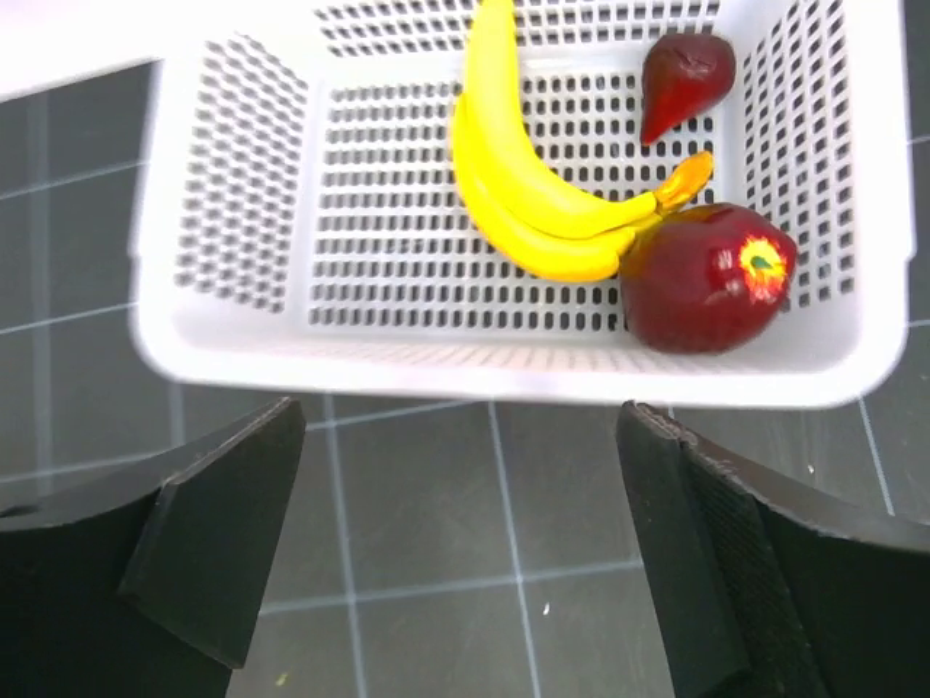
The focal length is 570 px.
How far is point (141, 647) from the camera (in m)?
0.08
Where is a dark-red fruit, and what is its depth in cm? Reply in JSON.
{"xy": [709, 278], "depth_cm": 25.7}
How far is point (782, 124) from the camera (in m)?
0.30
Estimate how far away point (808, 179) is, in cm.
28.0
